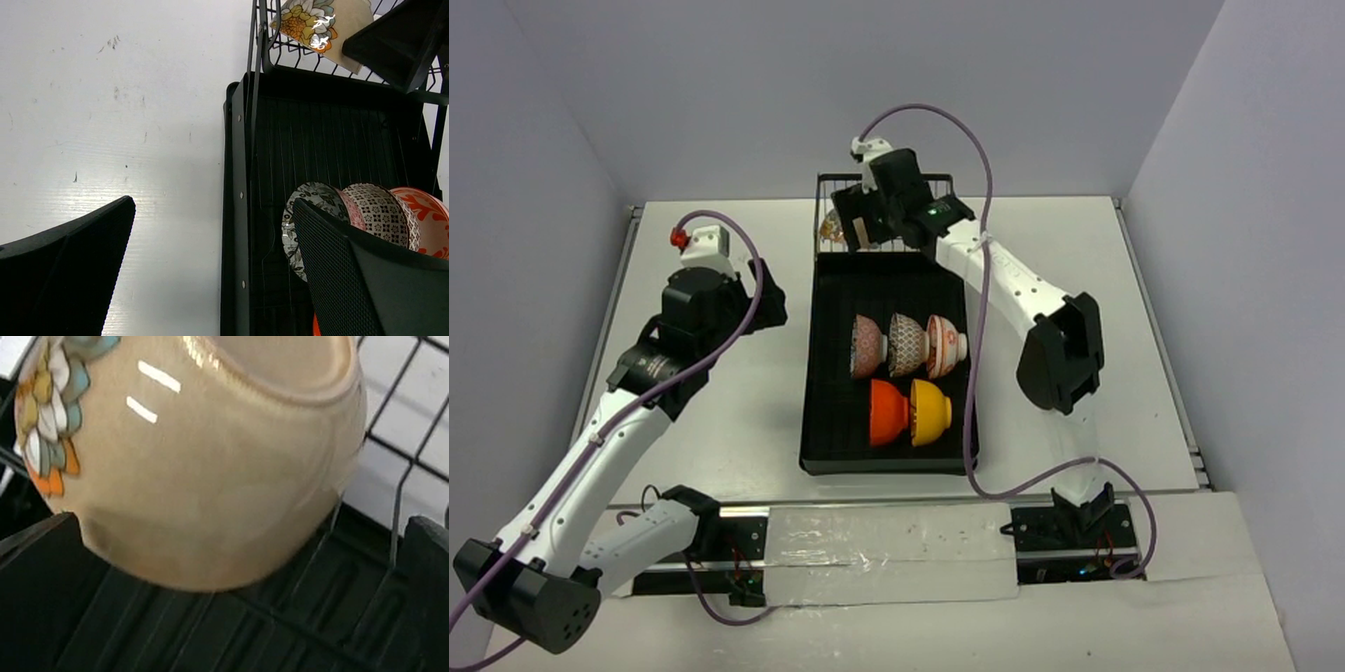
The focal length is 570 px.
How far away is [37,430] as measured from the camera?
161 millimetres

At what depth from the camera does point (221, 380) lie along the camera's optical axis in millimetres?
141

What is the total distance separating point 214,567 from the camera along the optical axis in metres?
0.168

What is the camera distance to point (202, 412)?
0.472ft

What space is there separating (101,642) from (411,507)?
0.647 feet

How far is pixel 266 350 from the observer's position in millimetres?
148

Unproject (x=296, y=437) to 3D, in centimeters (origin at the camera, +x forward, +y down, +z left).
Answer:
(15.3, -1.8, -2.0)

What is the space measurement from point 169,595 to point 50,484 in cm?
17.5

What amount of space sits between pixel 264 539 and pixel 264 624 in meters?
0.162

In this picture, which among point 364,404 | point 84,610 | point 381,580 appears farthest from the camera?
point 84,610

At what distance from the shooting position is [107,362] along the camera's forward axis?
0.474 ft

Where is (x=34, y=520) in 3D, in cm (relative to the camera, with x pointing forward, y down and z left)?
(28.2, 0.7, 9.2)

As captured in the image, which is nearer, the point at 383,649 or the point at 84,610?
the point at 383,649

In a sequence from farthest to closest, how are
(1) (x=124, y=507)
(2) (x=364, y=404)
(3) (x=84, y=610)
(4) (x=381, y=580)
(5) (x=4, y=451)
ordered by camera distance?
1. (3) (x=84, y=610)
2. (4) (x=381, y=580)
3. (5) (x=4, y=451)
4. (2) (x=364, y=404)
5. (1) (x=124, y=507)

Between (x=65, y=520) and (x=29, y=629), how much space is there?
0.030 m

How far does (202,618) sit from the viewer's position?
0.325 meters

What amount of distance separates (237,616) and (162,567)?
16.4 cm

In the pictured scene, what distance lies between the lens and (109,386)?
14.5cm

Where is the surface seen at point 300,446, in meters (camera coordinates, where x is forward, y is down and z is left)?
(0.154, -0.016, -0.021)

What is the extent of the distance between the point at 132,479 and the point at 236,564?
42mm

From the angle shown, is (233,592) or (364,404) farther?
(233,592)

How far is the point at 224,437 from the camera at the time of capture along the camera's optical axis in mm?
147

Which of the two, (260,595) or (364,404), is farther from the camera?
(260,595)
